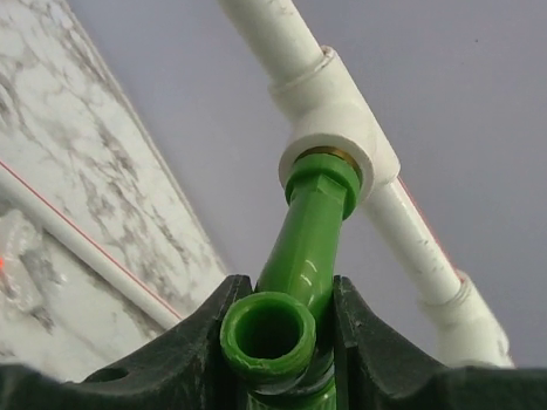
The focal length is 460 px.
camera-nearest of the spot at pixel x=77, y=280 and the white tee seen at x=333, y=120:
white tee seen at x=333, y=120
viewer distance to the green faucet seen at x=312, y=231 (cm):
14
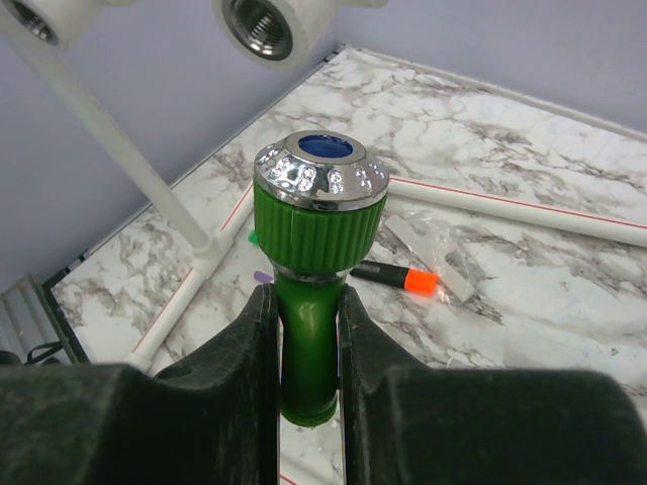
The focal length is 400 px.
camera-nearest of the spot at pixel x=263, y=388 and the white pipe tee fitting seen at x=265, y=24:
spot at pixel x=263, y=388
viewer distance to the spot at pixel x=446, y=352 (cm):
43
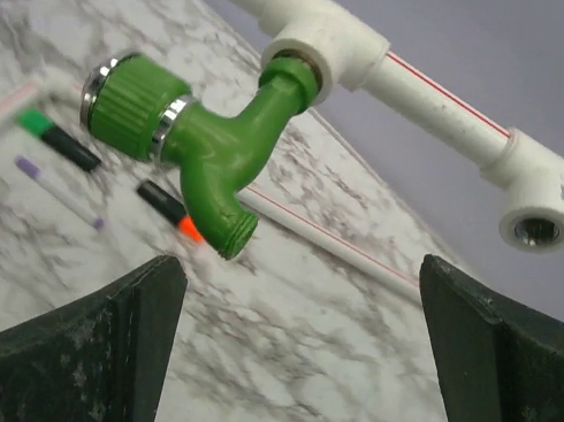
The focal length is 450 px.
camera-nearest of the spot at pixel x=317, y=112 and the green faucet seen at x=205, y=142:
green faucet seen at x=205, y=142
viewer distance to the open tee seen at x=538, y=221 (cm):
24
